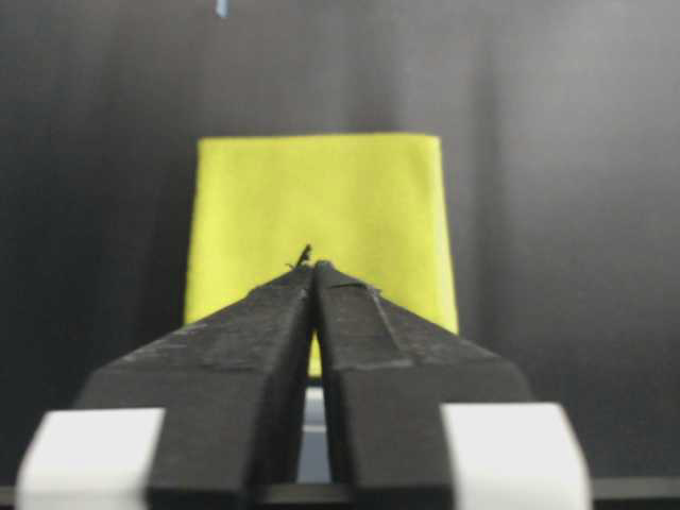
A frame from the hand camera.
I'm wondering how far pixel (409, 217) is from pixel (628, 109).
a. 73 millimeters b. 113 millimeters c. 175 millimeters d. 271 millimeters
c
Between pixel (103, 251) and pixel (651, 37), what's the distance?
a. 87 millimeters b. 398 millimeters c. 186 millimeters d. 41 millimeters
b
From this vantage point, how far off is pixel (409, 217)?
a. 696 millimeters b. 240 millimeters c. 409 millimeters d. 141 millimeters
c
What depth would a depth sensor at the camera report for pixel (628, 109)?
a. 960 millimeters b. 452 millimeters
b
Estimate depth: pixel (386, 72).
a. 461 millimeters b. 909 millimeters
a
